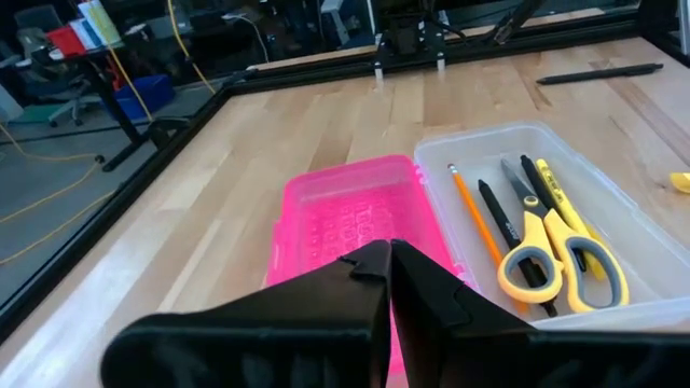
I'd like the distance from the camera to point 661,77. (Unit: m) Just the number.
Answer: 0.430
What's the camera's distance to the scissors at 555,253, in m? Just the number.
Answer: 0.251
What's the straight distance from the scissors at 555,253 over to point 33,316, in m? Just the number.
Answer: 0.469
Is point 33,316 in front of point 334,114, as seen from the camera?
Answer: yes
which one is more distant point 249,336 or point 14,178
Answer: point 14,178
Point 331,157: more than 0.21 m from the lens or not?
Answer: yes
